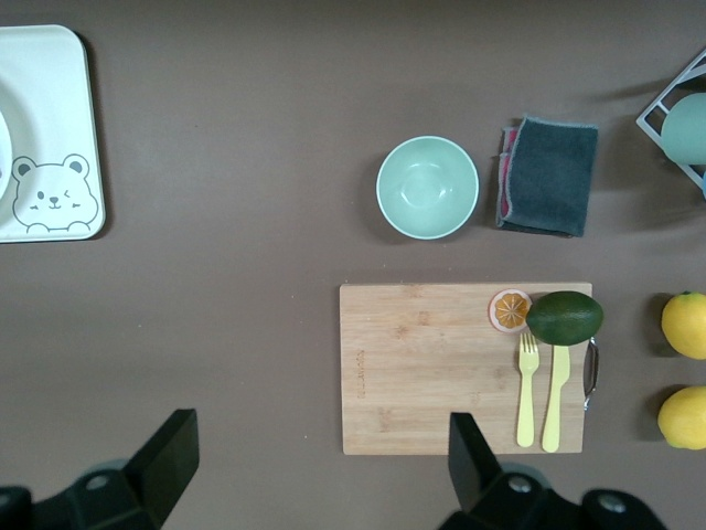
(1) Would cropping away the right half of the photo leave the orange slice at (511, 304) in it?
Solution: no
(2) Swinging the camera to the right, is the orange slice at (511, 304) lost from view later or earlier than the middle of the current shot?
Solution: later
